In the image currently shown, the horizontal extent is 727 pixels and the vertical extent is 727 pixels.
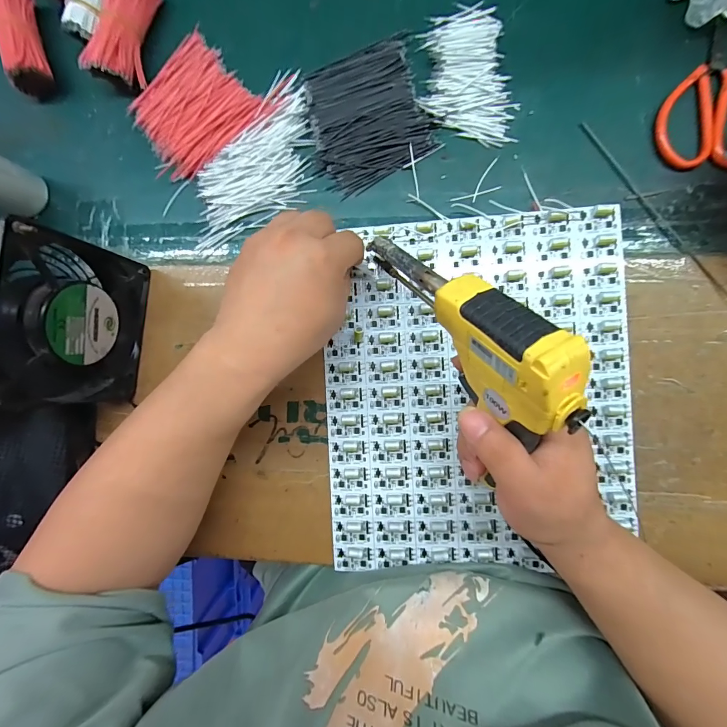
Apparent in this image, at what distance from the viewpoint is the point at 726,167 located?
0.276 metres

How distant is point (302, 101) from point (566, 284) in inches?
10.74

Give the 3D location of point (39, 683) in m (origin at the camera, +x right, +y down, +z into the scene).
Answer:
(-0.167, 0.165, 0.184)

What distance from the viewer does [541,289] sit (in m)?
0.292

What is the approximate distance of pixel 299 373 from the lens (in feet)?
1.028

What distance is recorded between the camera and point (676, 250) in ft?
0.932

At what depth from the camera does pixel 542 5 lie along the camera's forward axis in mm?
294

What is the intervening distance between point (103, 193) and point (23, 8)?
16.6 cm

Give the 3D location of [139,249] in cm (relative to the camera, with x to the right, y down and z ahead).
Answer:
(-20.7, -10.5, 33.2)

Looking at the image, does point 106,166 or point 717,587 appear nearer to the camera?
point 717,587

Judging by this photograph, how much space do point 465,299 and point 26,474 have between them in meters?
0.376

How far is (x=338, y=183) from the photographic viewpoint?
31.1 cm

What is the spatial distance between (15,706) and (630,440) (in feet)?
1.350

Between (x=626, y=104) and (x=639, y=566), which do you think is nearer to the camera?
(x=639, y=566)

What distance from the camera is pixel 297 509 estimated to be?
310 millimetres

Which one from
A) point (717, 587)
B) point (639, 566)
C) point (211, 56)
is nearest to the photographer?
point (639, 566)

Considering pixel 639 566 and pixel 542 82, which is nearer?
pixel 639 566

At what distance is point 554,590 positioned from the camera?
274 millimetres

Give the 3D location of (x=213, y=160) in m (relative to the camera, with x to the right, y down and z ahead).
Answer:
(-0.133, -0.180, 0.317)

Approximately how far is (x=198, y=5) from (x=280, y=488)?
438mm

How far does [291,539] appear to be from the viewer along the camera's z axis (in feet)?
1.021

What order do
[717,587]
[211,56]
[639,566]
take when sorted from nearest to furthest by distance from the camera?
[639,566] → [717,587] → [211,56]

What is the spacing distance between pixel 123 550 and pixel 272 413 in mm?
136
